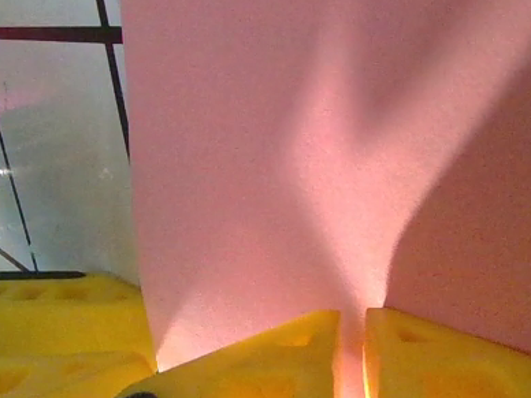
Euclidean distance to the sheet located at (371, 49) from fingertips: 0.050 m
